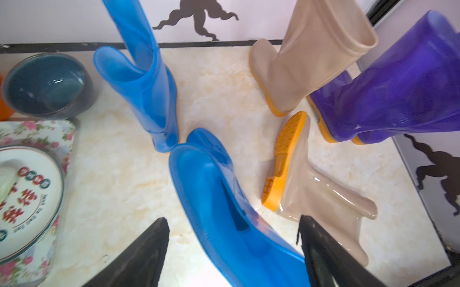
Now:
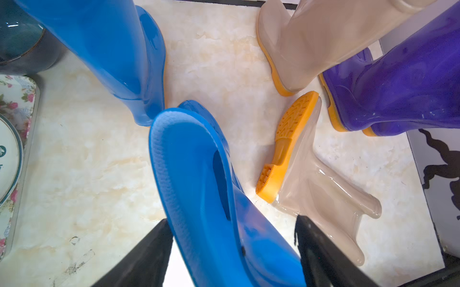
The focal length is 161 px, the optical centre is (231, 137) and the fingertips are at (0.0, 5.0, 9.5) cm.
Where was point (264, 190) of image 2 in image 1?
[268, 200]
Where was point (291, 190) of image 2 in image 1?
[292, 198]
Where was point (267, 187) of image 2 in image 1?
[270, 197]
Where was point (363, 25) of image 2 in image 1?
[329, 62]
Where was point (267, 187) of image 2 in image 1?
[271, 197]
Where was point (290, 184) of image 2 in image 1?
[291, 192]
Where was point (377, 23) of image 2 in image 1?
[338, 61]
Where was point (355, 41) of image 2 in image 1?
[325, 73]
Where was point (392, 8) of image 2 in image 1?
[344, 53]
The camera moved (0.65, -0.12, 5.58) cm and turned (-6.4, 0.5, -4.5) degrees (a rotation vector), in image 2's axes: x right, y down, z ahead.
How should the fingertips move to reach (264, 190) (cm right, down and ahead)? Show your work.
Match in image 1: (268, 200)
Lens distortion: small
With the camera's turn undone = (268, 200) rotated by (6.4, -0.5, 4.5) degrees = (261, 182)
Parallax in y = 182 - 190 = -8 px, too small to triangulate
Depth ~ 30.4 cm
Right of the camera ~ 6.2 cm
Down from the camera ~ 9.3 cm
Offset = (right, down, depth) - fingertips = (6.2, 9.3, 30.4) - (0.0, 5.0, 9.5) = (6.2, 4.3, 20.9) cm
Is that point where the fingertips would close? no
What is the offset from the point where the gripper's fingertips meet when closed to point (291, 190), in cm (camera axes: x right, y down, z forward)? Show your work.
Match in image 1: (292, 198)
Lens distortion: small
With the camera's turn undone = (292, 198) rotated by (6.4, -0.5, 4.5) degrees = (284, 182)
Parallax in y = 182 - 190 = -8 px, too small to triangulate
Depth ~ 31.3 cm
Right of the camera ~ 11.7 cm
Down from the camera ~ 9.7 cm
Offset = (right, down, depth) - fingertips = (11.7, 9.7, 31.3) - (0.0, 5.0, 9.5) = (11.7, 4.7, 21.8) cm
Is that point where the fingertips would close? no
